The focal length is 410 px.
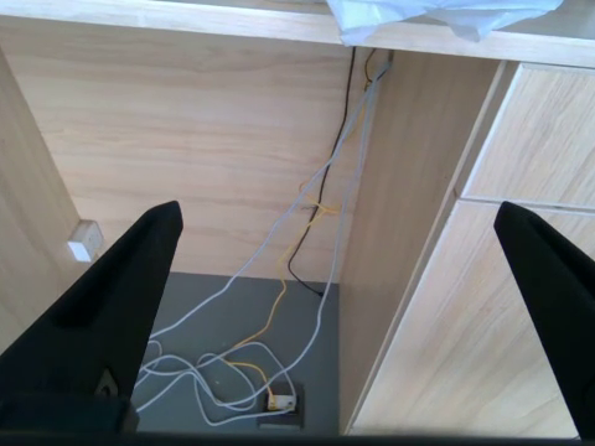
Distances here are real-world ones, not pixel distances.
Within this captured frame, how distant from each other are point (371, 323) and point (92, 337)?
65.8 cm

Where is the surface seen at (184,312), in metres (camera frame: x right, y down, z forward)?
(-0.318, 0.256, 1.184)

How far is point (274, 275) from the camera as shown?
1.258 m

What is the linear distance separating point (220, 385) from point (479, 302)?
2.583ft

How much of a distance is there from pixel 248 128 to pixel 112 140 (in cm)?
31.7

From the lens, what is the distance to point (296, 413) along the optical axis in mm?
1005

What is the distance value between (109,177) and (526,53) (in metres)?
0.983

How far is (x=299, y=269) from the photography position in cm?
121.6

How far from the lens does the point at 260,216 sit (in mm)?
1081

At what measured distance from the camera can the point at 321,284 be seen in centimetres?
123.8

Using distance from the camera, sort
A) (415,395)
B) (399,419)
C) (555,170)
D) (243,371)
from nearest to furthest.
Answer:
(555,170) < (415,395) < (399,419) < (243,371)

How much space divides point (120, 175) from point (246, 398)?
628mm

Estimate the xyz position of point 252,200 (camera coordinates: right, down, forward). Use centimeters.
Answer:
(-11.0, -5.5, 104.5)

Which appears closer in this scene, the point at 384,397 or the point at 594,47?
the point at 594,47

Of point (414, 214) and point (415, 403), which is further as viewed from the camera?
point (415, 403)

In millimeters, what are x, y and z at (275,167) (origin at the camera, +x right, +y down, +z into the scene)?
(-48, -125, 968)

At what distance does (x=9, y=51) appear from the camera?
83.0 cm

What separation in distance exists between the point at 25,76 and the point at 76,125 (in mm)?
126

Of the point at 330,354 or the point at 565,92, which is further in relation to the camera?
the point at 330,354

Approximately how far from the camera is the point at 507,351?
53.5cm

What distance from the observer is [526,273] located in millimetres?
111

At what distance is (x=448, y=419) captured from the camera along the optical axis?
28.37 inches

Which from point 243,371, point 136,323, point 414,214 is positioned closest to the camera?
point 136,323
